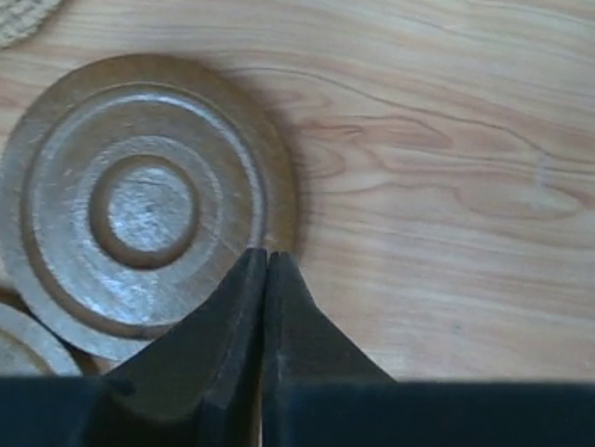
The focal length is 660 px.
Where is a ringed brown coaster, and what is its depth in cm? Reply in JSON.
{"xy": [143, 169], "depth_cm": 23.4}
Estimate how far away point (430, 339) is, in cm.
23.6
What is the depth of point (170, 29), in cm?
24.0
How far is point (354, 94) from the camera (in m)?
0.236
